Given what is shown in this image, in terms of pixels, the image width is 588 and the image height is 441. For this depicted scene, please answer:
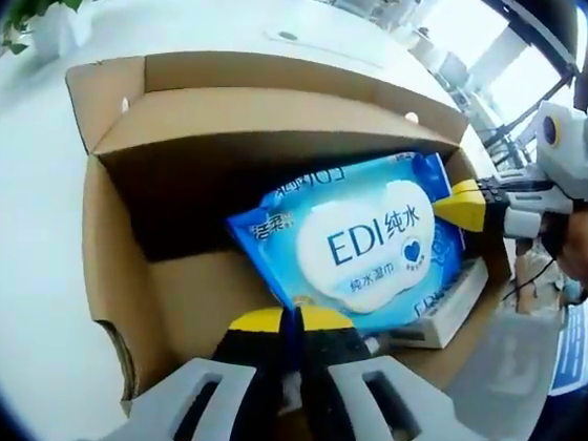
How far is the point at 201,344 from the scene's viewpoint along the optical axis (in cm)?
12.0

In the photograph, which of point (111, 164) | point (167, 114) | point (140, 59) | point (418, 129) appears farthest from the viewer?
point (418, 129)

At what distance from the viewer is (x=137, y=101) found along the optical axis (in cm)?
12.3

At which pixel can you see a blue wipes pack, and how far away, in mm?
(363,247), 127 mm

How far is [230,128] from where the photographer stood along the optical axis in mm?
87

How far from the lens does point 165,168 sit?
8.5 cm

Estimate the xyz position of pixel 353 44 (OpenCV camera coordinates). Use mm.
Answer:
(154, -447, 421)

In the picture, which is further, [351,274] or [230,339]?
[351,274]

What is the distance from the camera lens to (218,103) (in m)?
0.123

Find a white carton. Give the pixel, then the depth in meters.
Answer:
(442, 310), 0.121 meters

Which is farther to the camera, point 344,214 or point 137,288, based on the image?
point 344,214

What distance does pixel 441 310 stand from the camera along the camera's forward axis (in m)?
0.121

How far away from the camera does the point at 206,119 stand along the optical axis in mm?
94

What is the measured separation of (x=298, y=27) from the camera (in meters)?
0.360

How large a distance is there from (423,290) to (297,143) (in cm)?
13.4

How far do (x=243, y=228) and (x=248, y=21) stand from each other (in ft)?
1.498

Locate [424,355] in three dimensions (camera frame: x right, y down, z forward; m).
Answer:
(0.092, 0.097, 0.115)

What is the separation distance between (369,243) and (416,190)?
61mm

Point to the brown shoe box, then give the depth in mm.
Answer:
(122, 273), 70 mm

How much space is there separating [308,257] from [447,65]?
9.643 feet
